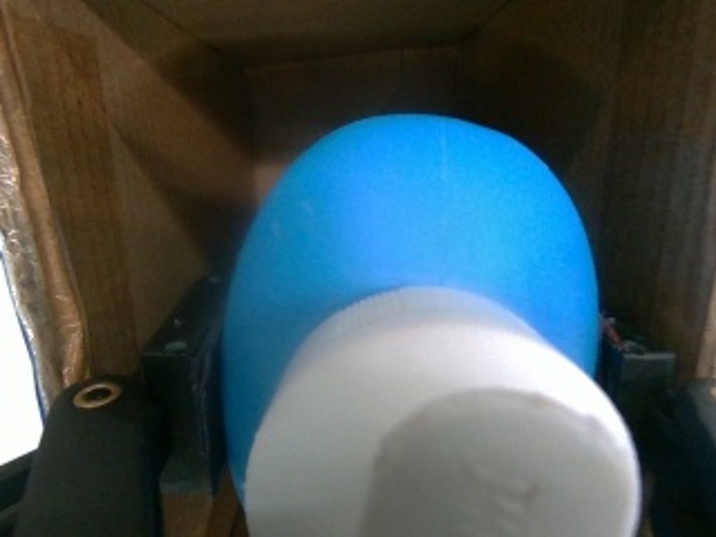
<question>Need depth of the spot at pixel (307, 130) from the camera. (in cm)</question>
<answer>22.6</answer>
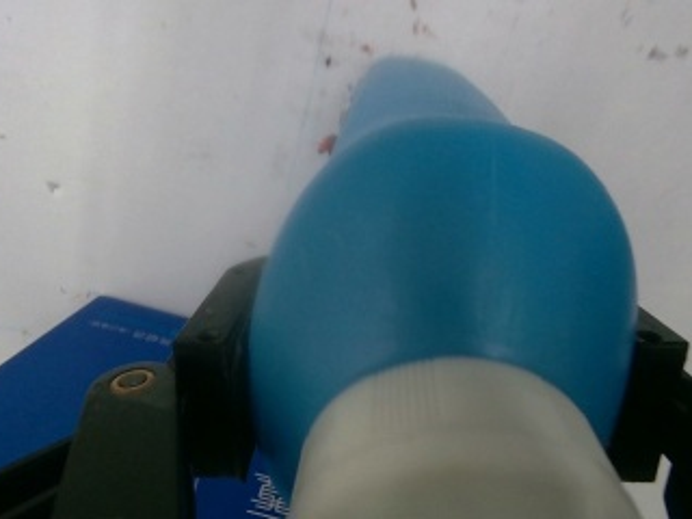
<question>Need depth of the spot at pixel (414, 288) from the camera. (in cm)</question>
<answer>6.5</answer>
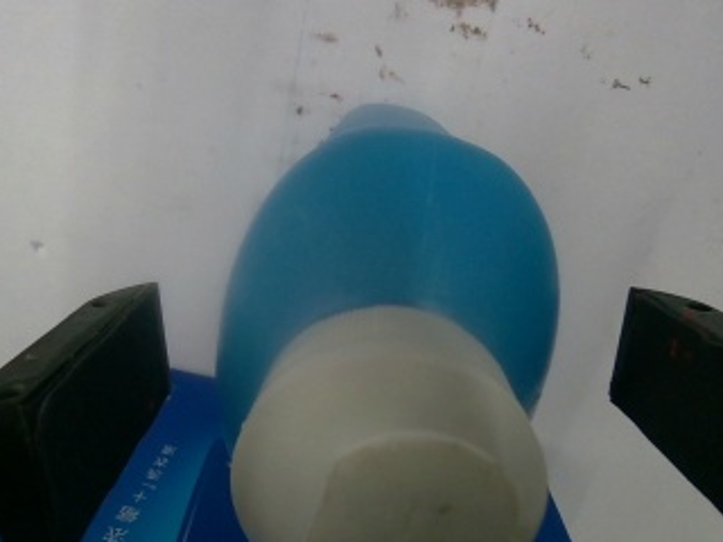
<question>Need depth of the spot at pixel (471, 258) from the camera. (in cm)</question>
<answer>6.6</answer>
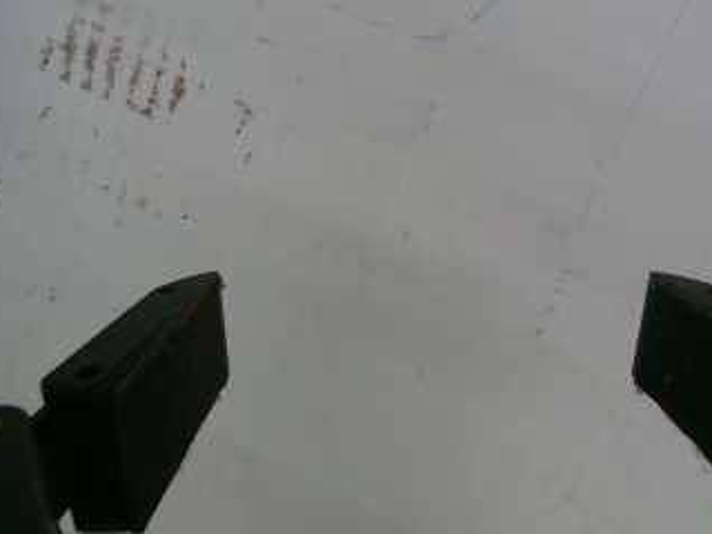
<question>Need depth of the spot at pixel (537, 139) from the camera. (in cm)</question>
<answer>20.2</answer>
